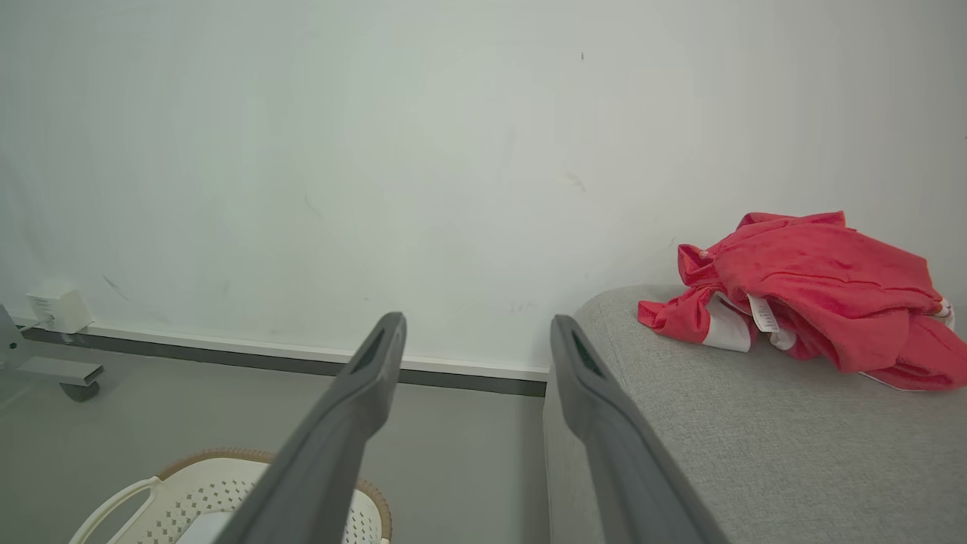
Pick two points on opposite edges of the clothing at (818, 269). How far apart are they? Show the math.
True size ≈ 12.5 cm
Edges: (799, 358), (831, 213)
Size in the image = √((831 − 799)² + (358 − 213)²) = 148 px
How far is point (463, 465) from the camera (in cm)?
62.6
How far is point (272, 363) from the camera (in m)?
0.790
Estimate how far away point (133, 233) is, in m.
0.668
